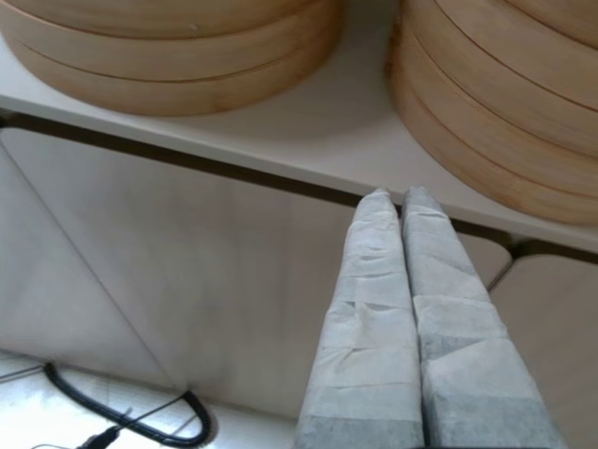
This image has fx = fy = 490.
> Is the camera closer to pixel (558, 155) than to pixel (576, 229)?
A. Yes
B. No
A. Yes
> Can you tell if pixel (407, 19) is more than 200mm away from the camera?
A. Yes
B. No
A. Yes
> I want to know how far pixel (407, 19) is from pixel (576, 229).
A. 230mm
B. 163mm
B. 163mm
> Tell me the distance between pixel (144, 49) and pixel (327, 195).
A. 55mm
B. 137mm
C. 87mm
D. 35mm
B. 137mm
> Range to pixel (156, 135)?
A. 640mm
B. 325mm
B. 325mm
> Can you tell how far pixel (576, 110) is from the camera?
A. 966mm
B. 462mm
C. 220mm
D. 2023mm
C. 220mm
